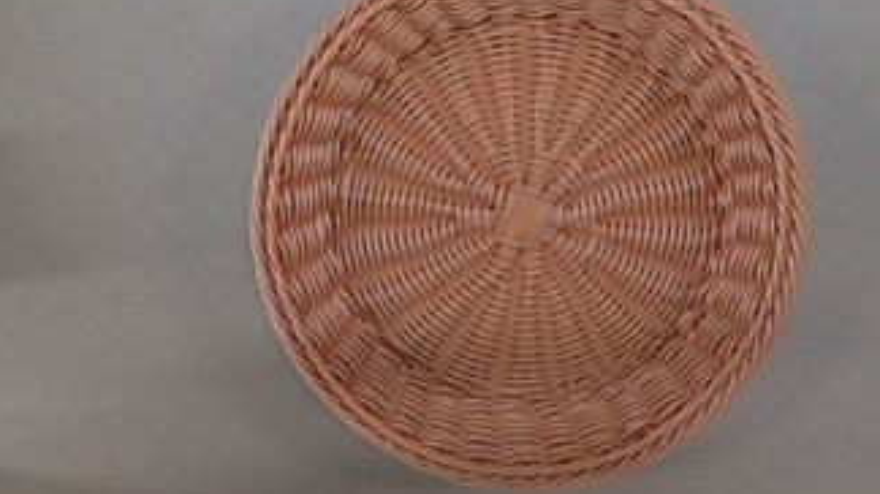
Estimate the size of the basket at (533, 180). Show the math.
True size ~ 29.1 cm
Edge pixels: (333, 409), (727, 15)
Apparent size = sqrt((727 - 333)**2 + (409 - 15)**2) = 557 px
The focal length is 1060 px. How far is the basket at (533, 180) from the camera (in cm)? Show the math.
Distance = focal length * true size / apparent size = 1060 * 29.1 / 557 = 55.4 cm
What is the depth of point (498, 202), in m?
0.594
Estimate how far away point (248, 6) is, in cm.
58.7
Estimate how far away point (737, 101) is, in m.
0.552
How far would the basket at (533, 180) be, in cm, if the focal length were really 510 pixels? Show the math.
Distance = focal length * true size / apparent size = 510 * 29.1 / 557 = 26.6 cm
